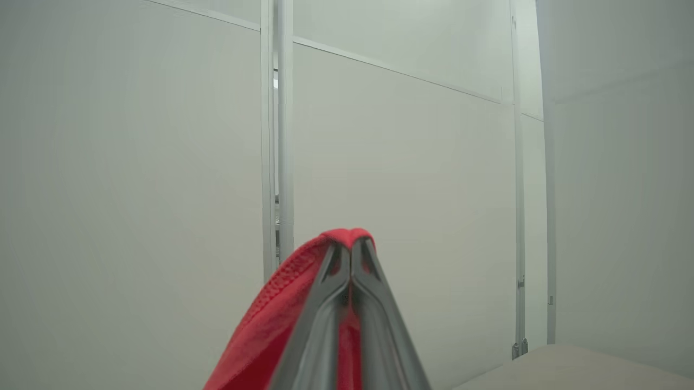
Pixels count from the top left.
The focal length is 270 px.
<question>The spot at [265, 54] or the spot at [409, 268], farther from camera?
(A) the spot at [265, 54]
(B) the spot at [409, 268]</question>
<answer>(B) the spot at [409, 268]</answer>
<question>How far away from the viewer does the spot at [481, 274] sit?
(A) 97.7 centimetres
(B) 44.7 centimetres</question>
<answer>(A) 97.7 centimetres</answer>
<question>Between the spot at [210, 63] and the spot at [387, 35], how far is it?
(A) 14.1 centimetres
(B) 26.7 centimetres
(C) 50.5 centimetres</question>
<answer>(C) 50.5 centimetres</answer>
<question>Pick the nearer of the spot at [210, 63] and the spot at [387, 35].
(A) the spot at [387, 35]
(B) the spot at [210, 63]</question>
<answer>(B) the spot at [210, 63]</answer>
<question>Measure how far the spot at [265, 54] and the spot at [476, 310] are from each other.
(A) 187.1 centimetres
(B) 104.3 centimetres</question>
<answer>(B) 104.3 centimetres</answer>
